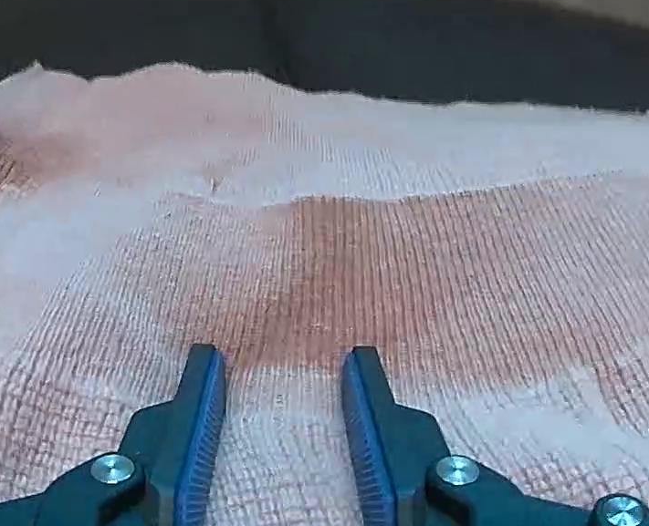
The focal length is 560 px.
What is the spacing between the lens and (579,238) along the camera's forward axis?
0.148 metres

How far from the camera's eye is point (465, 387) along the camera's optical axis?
12.0cm

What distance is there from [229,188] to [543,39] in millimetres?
298

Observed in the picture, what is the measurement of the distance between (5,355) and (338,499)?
0.073m

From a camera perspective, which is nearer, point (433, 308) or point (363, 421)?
point (363, 421)

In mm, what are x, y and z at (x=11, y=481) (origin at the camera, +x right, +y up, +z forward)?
(-57, -42, 87)

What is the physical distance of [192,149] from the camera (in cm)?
16.7

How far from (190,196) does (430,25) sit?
0.817 feet

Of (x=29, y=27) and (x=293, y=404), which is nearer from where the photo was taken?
(x=293, y=404)

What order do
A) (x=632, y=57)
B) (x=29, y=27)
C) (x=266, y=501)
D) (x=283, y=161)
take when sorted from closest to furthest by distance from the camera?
(x=266, y=501), (x=283, y=161), (x=29, y=27), (x=632, y=57)

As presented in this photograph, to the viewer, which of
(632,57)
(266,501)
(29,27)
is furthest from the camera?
(632,57)

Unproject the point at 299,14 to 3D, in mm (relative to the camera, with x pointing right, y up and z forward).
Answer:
(-14, 152, 320)

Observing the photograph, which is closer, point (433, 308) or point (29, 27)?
point (433, 308)

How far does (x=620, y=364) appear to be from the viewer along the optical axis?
0.399 ft

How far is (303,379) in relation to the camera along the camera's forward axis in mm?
120

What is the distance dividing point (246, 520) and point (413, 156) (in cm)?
12.0

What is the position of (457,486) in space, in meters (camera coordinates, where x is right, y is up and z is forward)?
(0.019, -0.032, 0.075)

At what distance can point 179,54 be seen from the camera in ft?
0.868

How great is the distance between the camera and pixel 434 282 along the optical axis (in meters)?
0.139

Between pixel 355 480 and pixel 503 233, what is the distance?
0.271 feet

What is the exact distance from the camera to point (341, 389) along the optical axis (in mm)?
116

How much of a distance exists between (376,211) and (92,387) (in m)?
0.086

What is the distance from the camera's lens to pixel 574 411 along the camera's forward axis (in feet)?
0.372
